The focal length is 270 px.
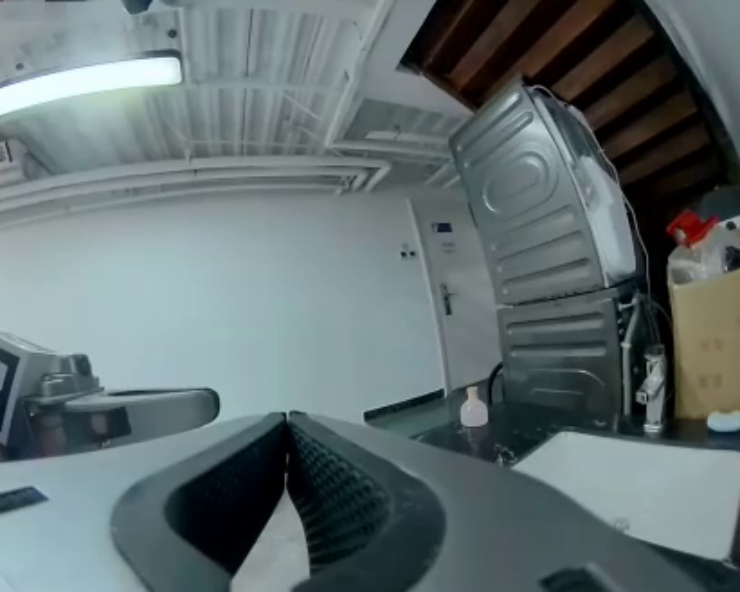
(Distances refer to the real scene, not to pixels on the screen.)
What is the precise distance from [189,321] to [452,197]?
321.5cm

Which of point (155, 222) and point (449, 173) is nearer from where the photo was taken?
point (155, 222)

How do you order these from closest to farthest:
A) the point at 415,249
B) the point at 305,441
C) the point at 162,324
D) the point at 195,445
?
the point at 195,445 < the point at 305,441 < the point at 162,324 < the point at 415,249

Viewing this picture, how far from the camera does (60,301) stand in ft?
4.46

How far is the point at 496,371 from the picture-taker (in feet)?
6.66

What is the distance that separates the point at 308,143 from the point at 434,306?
6.727 feet

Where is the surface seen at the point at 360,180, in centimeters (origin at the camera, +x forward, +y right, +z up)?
(254.5, -5.2, 112.0)

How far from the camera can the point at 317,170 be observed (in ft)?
7.34

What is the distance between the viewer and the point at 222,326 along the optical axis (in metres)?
2.00

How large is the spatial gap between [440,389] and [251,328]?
1991 mm

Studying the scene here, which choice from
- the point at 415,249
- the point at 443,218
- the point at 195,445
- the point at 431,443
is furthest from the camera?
the point at 443,218

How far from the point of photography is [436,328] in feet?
9.52

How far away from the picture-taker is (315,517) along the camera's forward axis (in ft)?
0.28

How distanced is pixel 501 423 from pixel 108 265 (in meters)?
2.77

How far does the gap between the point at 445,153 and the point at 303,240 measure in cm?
162.6

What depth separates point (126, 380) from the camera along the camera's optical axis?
5.225 ft

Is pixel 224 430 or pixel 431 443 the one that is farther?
pixel 431 443

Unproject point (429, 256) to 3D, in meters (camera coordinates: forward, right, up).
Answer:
(2.986, 0.646, 0.417)

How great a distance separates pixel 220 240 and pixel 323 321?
116.5cm

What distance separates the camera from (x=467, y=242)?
3273 millimetres

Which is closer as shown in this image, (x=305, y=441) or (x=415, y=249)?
(x=305, y=441)

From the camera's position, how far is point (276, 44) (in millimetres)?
1188

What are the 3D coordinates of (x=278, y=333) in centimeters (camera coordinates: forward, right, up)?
(219.5, -76.0, -33.2)
